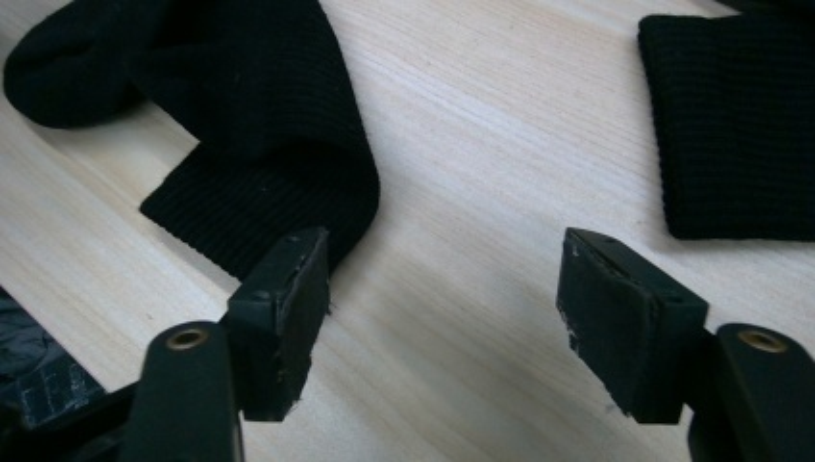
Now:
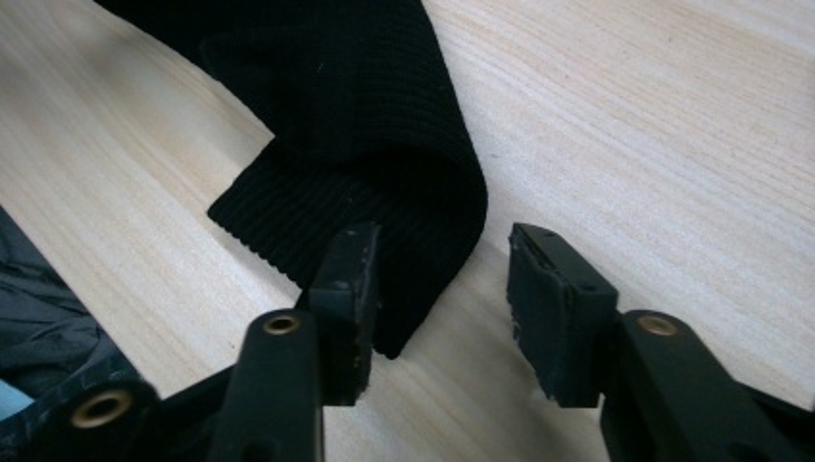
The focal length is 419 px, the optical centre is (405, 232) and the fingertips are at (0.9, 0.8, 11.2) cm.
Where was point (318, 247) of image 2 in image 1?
[233, 228]
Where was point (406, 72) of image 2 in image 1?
[306, 77]
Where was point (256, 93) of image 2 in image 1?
[177, 102]
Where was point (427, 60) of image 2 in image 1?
[325, 66]
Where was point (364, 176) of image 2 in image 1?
[276, 168]
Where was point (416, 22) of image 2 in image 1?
[317, 34]
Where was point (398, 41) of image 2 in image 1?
[302, 51]
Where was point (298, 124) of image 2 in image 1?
[217, 127]
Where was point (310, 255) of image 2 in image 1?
[225, 235]
